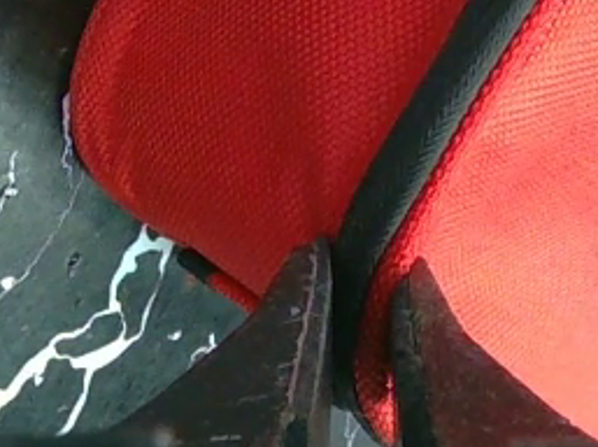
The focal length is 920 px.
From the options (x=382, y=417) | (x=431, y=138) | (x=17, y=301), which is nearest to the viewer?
(x=382, y=417)

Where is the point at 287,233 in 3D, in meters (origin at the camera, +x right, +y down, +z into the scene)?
(-0.002, 0.001, 0.150)

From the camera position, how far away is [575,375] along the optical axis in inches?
7.81

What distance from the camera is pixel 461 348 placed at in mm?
100

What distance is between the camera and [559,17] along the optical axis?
0.130m

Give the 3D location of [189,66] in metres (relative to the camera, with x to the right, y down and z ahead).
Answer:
(-0.019, -0.028, 0.160)

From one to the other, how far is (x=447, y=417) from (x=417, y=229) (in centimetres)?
5.3

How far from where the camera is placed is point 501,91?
5.10 inches

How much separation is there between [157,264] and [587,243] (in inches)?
4.38

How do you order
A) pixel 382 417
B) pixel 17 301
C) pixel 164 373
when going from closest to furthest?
pixel 382 417, pixel 17 301, pixel 164 373

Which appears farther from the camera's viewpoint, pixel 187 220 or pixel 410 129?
pixel 187 220

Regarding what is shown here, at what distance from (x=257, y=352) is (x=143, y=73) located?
8.3 centimetres

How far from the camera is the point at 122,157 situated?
17.8 centimetres

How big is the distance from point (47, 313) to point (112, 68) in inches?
2.80

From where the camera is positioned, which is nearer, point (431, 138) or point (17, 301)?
point (431, 138)

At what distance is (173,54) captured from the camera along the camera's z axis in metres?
0.163

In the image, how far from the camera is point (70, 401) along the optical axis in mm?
238

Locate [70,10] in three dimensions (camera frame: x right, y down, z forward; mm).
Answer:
(-45, -42, 182)

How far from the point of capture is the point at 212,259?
0.582 ft

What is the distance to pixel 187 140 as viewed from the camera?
0.163m

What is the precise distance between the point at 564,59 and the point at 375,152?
3.3 centimetres

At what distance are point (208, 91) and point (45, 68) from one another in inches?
1.75
